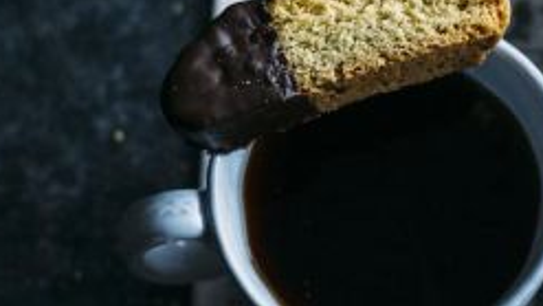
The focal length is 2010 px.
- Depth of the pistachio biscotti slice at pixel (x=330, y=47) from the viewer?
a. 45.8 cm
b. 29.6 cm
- a.
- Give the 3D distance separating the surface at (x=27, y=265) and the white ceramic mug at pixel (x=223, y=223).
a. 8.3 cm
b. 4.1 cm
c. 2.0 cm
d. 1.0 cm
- a.
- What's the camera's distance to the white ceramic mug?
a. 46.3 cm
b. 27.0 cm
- a.
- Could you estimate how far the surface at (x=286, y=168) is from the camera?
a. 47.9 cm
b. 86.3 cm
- a.
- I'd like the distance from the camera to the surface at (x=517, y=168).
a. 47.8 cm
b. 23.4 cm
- a.
